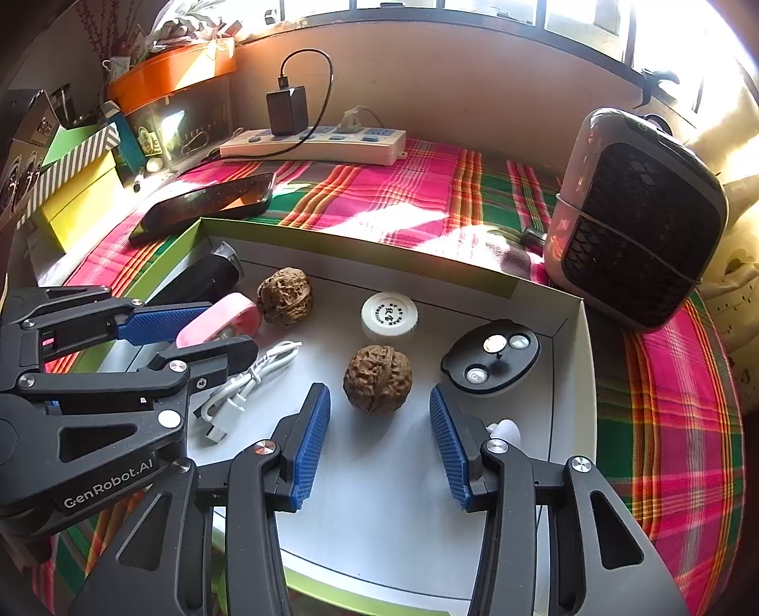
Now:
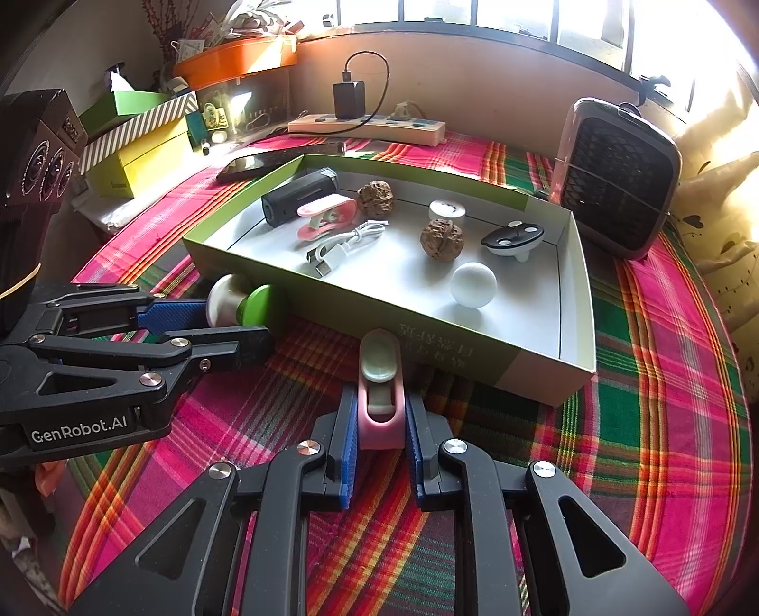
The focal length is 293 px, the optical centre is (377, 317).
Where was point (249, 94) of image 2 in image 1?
[182, 112]
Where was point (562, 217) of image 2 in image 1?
[567, 307]
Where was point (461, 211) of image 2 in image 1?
[411, 318]
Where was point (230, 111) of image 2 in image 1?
[162, 135]
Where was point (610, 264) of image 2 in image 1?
[619, 344]
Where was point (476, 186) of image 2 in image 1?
[436, 262]
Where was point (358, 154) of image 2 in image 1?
[291, 188]
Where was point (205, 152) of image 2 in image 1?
[136, 188]
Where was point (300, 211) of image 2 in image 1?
[179, 340]
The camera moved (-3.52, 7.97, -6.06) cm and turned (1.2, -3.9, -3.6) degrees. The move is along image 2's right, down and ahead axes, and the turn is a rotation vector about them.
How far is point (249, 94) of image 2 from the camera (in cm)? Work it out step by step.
In image 1: (182, 112)
Lens distortion: too large to triangulate
Depth by eye ~ 40.6 cm
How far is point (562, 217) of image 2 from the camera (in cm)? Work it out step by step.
In image 1: (567, 307)
Lens distortion: too large to triangulate
Depth by eye ~ 17.9 cm
